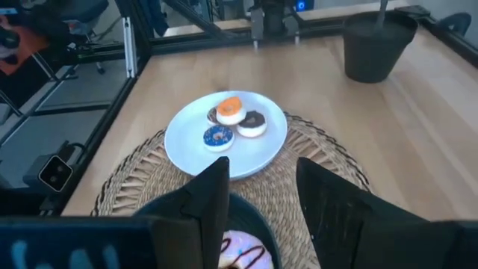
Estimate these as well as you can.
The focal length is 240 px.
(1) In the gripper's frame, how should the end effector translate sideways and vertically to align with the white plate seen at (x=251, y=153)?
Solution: 0.007 meters right / 0.101 meters down
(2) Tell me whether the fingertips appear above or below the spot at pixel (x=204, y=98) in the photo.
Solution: Below
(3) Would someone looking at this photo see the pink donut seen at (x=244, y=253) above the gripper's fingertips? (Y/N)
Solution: N
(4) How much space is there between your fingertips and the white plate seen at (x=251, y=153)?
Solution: Approximately 0.263 meters
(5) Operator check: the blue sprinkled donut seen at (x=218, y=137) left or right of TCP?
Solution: Left
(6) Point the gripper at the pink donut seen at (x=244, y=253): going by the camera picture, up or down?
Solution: Down
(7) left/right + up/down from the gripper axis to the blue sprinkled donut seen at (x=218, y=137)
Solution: 0.043 meters left / 0.080 meters down
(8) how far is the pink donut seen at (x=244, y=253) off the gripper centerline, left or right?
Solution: 0.005 meters left
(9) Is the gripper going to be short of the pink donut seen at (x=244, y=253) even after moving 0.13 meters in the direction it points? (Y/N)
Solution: N
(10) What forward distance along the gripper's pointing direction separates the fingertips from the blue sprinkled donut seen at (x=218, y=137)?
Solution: Approximately 0.258 meters
